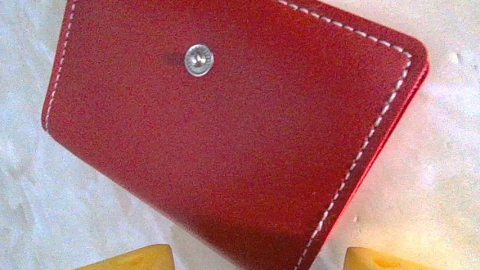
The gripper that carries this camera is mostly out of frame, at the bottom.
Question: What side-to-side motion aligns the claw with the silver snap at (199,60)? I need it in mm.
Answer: 16mm left.

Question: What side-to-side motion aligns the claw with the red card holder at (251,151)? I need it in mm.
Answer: 2mm left.

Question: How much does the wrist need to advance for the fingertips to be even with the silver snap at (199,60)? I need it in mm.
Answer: ~18mm.

